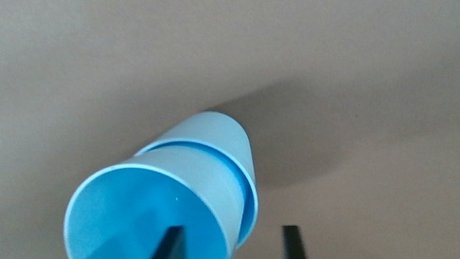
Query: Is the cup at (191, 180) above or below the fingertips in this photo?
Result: In the photo, the cup at (191, 180) is above the fingertips.
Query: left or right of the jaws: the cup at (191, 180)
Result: Going by the photo, left.
